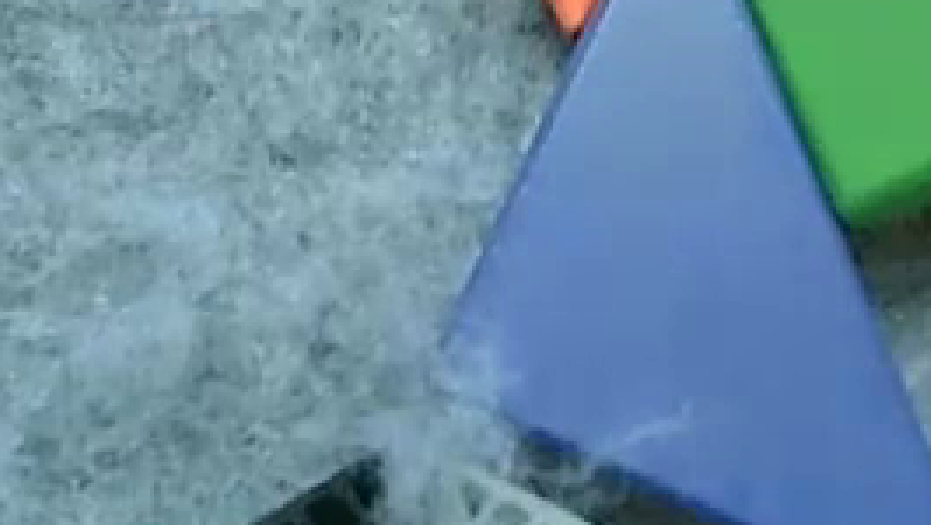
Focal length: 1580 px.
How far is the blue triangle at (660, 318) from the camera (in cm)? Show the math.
Actual size ≈ 3.0 cm
Opposite edges: (482, 393), (843, 242)
Apparent size = √((843 - 482)² + (393 - 242)²) = 391 px
Depth = focal length × actual size / apparent size = 1580 × 3.0 / 391 = 12.1 cm
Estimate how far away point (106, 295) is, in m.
0.14
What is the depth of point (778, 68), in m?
0.12
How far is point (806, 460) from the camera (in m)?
0.12
